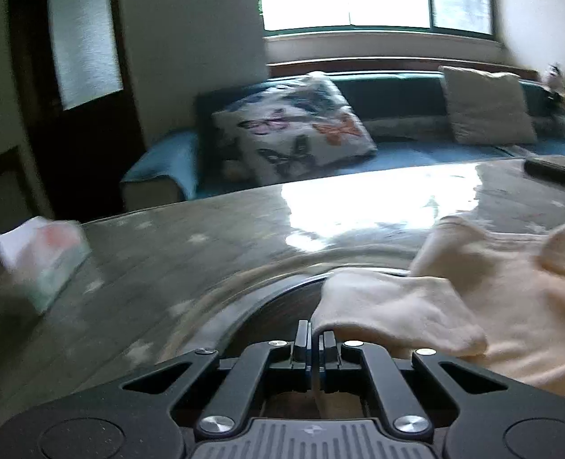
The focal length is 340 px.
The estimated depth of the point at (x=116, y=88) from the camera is 1865 mm.
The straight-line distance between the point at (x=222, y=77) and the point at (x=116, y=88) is 795 mm.
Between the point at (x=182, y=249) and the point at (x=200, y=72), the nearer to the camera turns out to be the point at (x=182, y=249).
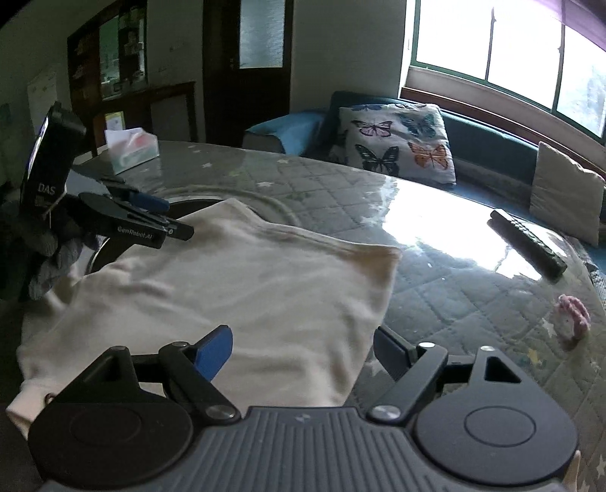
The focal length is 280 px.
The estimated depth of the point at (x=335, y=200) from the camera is 400 mm.
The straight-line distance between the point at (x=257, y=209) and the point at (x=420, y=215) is 231 mm.
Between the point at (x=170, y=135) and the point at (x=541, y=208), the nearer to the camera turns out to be the point at (x=541, y=208).
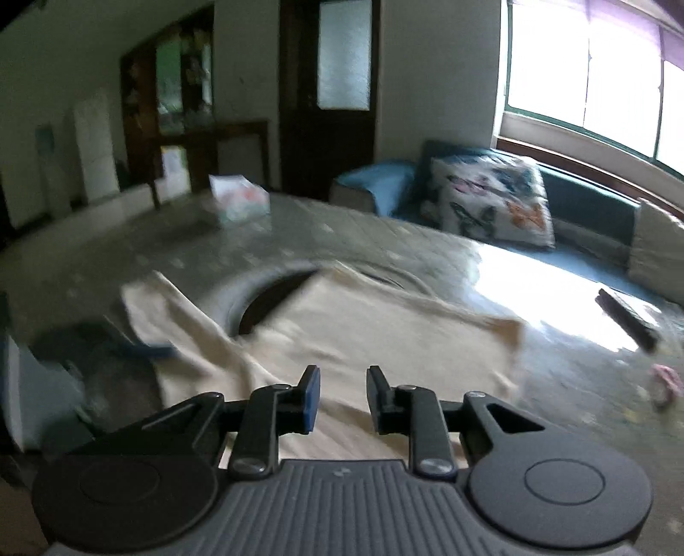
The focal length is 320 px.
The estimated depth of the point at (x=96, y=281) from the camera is 444 mm.
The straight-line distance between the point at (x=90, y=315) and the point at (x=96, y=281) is 113 mm.
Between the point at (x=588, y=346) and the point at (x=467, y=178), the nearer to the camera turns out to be the point at (x=588, y=346).
